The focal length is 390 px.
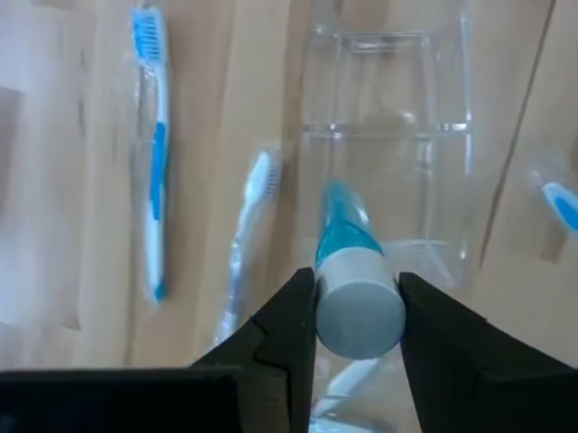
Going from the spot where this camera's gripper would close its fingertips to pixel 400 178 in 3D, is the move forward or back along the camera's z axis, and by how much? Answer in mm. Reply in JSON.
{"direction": "forward", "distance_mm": 116}

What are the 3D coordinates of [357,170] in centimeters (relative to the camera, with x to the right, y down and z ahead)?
(4.0, -2.7, 22.8)

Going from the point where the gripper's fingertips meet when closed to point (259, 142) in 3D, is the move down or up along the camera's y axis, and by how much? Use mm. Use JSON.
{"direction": "up", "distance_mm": 64}

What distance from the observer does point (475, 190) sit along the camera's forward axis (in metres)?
0.218

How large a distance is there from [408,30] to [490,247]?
0.132 metres

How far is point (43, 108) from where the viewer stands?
0.261 metres

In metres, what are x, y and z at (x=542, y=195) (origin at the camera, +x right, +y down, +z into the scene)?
(0.144, -0.012, 0.210)

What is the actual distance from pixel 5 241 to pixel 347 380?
0.854 ft

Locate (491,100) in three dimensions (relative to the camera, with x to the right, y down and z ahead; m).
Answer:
(0.111, -0.064, 0.205)

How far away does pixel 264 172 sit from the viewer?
0.236 metres

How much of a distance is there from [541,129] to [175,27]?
8.46 inches

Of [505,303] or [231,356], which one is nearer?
[231,356]

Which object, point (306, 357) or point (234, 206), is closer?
point (306, 357)

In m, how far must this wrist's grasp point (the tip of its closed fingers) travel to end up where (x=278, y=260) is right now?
0.148

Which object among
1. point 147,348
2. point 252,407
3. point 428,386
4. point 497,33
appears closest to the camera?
point 252,407

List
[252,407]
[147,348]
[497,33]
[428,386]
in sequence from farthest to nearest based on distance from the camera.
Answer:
[147,348], [497,33], [428,386], [252,407]

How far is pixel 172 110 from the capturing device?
24.0cm

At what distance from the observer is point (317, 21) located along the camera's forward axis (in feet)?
0.688

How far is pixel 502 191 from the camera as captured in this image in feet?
0.705

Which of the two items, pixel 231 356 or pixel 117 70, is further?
pixel 117 70

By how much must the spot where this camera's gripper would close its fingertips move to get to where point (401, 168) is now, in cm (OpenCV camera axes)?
(4.7, -4.8, 11.5)

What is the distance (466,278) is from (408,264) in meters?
0.037

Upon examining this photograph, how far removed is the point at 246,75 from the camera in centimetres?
23.0

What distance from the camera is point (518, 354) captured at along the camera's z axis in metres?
0.059

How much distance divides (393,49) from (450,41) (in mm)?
31

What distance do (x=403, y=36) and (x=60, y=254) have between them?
267 millimetres

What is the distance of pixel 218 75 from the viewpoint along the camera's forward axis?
0.765 feet
